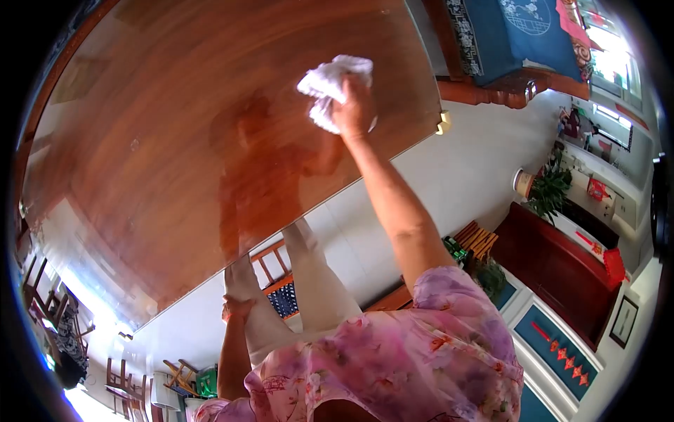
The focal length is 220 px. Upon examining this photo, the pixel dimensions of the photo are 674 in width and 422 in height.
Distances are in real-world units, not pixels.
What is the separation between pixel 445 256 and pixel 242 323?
20.32 inches

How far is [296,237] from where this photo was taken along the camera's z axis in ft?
2.464

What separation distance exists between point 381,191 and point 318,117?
0.644 feet

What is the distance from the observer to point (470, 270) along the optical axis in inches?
68.35

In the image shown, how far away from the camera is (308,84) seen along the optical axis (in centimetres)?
36.1

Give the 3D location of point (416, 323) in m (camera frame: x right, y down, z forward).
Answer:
(0.082, 0.124, 0.199)

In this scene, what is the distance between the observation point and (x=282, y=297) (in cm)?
96.0

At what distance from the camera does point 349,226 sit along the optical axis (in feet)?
4.170

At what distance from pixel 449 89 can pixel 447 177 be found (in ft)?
4.145

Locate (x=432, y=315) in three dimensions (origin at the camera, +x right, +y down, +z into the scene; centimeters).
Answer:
(10.1, 11.6, 20.0)

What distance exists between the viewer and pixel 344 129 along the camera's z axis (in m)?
0.397

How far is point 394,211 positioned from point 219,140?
1.262 feet

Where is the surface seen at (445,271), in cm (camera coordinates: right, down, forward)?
(13.7, 8.2, 24.8)

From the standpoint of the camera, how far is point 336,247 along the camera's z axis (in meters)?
1.296

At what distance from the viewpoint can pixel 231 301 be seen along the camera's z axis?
1.742 feet

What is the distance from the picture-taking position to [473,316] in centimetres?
17.5
